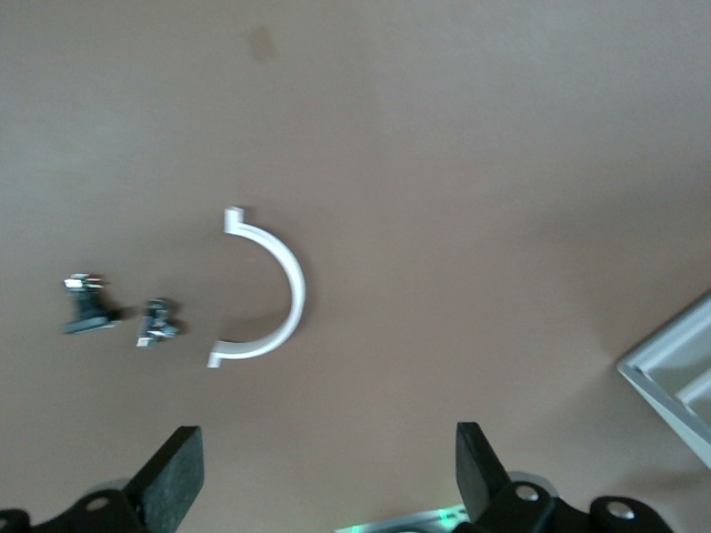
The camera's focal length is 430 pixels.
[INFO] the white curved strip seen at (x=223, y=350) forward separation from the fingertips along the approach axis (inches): 13.8
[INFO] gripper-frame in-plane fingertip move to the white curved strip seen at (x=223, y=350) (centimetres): left 15.4, down 6.4
